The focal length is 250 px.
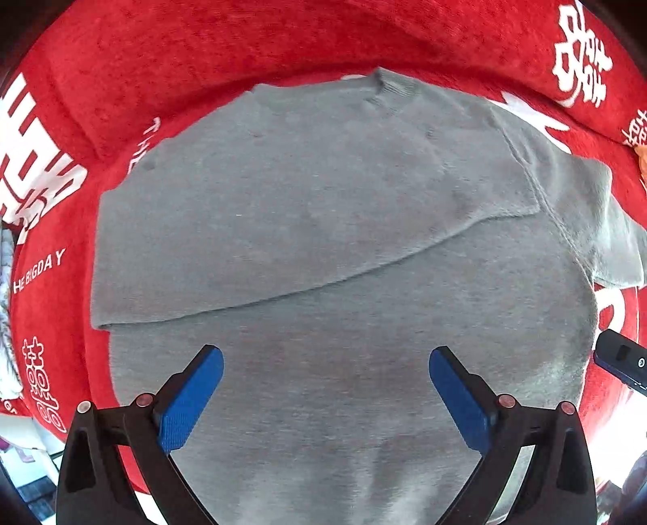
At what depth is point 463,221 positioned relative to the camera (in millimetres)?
137

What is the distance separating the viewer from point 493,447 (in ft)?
0.144

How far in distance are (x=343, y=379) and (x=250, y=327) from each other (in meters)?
0.061

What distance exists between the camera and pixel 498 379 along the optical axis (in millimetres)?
123

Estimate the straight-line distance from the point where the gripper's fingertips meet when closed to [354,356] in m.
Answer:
0.020

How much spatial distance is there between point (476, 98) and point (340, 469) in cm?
33.2

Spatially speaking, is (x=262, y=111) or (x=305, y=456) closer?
(x=305, y=456)

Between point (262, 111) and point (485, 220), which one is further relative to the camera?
point (262, 111)

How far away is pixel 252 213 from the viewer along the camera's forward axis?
15.2 cm

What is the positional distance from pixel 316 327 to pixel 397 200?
0.090m

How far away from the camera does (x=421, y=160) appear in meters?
0.149

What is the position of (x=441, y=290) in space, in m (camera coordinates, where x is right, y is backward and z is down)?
(0.067, -0.134, 0.009)

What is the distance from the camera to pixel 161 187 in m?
0.170

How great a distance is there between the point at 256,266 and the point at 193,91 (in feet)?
0.700

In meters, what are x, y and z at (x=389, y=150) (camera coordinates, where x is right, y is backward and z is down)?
(0.043, -0.153, -0.085)

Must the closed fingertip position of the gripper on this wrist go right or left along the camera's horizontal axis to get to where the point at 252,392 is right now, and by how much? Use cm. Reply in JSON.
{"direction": "left", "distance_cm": 4.4}

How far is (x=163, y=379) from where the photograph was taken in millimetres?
141

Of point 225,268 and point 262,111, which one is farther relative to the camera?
point 262,111

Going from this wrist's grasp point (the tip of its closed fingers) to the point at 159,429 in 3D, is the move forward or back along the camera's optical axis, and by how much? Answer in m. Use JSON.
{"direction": "back", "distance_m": 0.078}

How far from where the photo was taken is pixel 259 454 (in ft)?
0.421

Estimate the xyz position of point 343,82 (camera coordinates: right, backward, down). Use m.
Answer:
(0.017, -0.187, -0.183)

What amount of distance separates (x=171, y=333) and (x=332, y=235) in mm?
127

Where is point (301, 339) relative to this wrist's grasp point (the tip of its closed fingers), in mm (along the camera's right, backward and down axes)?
(-13, -8, 2)

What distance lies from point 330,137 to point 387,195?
0.066m

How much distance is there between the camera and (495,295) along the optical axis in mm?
131
